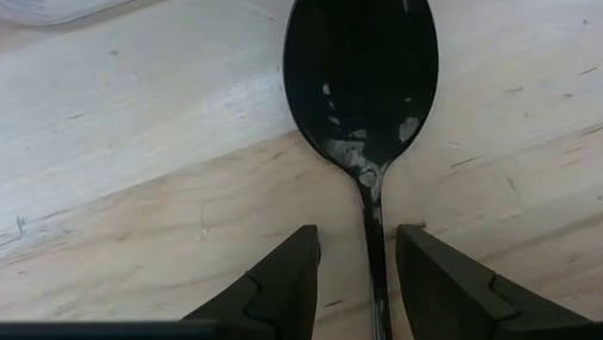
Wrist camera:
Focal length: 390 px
**What distance is the spot at (22, 175) from the camera at? Answer in inches. Number only.**
4

**What distance is the spot at (100, 26) from the camera at? Answer in inches. Number only.**
4

**What distance is the spot at (473, 54) from the camera at? Answer in inches. Number only.**
4

**What distance is the spot at (448, 87) from the camera at? Answer in inches. Number only.**
4

**What distance is the spot at (278, 189) from the camera at? Answer in inches. Number only.**
4

**What distance is the spot at (442, 36) from the camera at? Answer in inches. Number only.**
4

**distance camera the spot at (97, 202)
Answer in inches. Number only.**
4

**What is the Euclidean distance between the spot at (448, 87) and the spot at (278, 189)? Answer in inches. Number only.**
2

